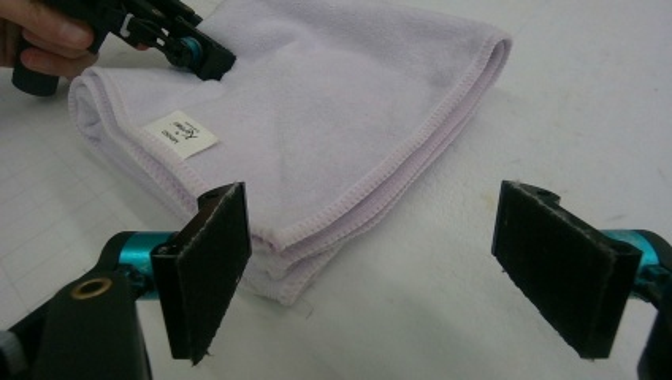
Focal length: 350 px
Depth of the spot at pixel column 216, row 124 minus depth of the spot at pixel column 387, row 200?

About 1.0 inches further away.

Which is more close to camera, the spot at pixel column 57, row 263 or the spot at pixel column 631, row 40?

That's the spot at pixel column 57, row 263.

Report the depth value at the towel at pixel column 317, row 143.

That's 6.8 inches.

